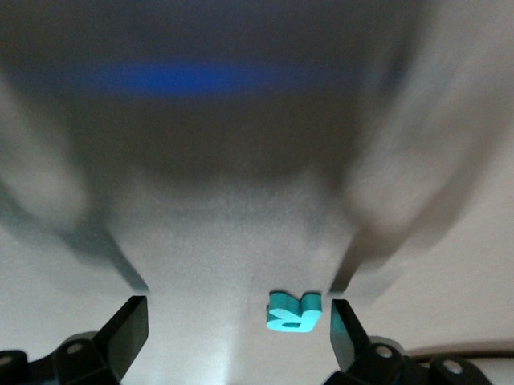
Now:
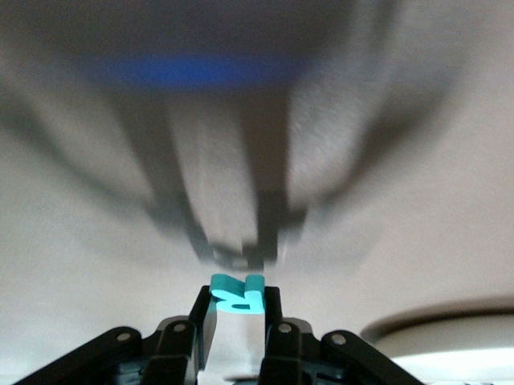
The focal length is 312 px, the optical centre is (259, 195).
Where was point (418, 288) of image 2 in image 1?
[418, 329]
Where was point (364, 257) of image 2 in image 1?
[379, 300]
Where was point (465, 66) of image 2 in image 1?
out of view
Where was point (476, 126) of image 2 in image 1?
out of view
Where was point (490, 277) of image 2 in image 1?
[486, 321]
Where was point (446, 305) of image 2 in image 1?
[437, 345]
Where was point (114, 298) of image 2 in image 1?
hidden
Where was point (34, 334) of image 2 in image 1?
out of view
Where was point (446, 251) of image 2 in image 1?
[455, 297]
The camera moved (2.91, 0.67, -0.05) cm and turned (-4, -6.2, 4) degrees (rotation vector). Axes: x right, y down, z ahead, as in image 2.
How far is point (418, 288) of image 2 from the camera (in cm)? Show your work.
Same point in image 1: (418, 329)
Lens distortion: small
Corrected for the turn = (418, 329) rotated by (4, 6.2, -4) degrees = (467, 299)
Shift in x = 467 - 418 = 49 px
Pixels from centre = 467 - 259 = 208 px
Depth = (focal length * move right - pixels from centre * move ahead) / shift = (312 * 2.91 - 208 * (-0.05)) / 49 = (907.92 - (-10.4)) / 49 = 918.32 / 49 = 18.7 cm
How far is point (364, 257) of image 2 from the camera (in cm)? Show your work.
Same point in image 1: (379, 300)
Lens distortion: small
Corrected for the turn = (379, 300) rotated by (4, 6.2, -4) degrees = (423, 271)
Shift in x = 423 - 364 = 59 px
Pixels from centre = 423 - 259 = 164 px
Depth = (focal length * move right - pixels from centre * move ahead) / shift = (312 * 2.91 - 164 * (-0.05)) / 59 = (907.92 - (-8.2)) / 59 = 916.12 / 59 = 15.5 cm
